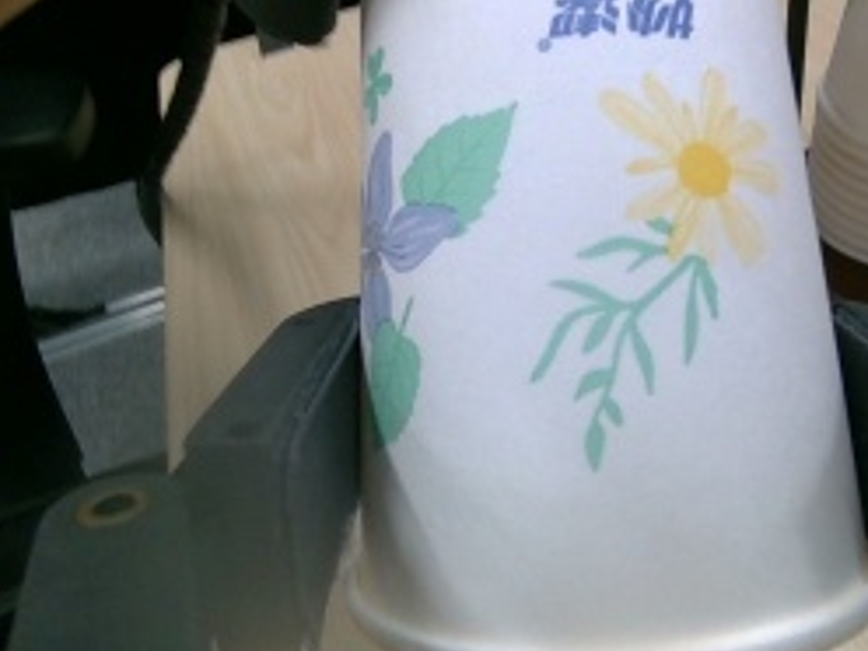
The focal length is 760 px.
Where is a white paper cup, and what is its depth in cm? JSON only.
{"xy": [614, 523], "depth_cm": 6.2}
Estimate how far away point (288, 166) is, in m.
0.36
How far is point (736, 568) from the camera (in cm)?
6.3
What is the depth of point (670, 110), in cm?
6.6
